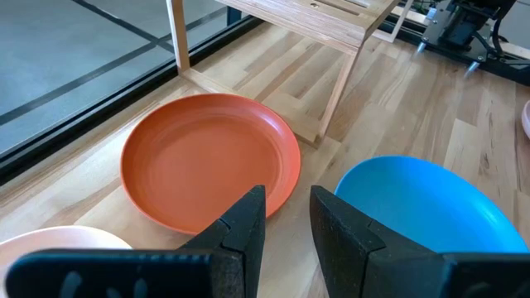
Operator: How far is it from the fingertips to the red-orange plate at (x=212, y=146), in cm? Tell me briefly.
Robot: 24.5 cm.
Operator: Tell me the along-axis distance from the gripper's tips to the blue plate at (x=407, y=193). Measure in cm. Tell me briefly.
Robot: Around 19.1 cm forward.
Operator: Sideways distance, fingertips to the blue plate at (x=407, y=193), in cm? Tell me briefly.
Robot: 16.0 cm right to line up with the blue plate at (x=407, y=193).
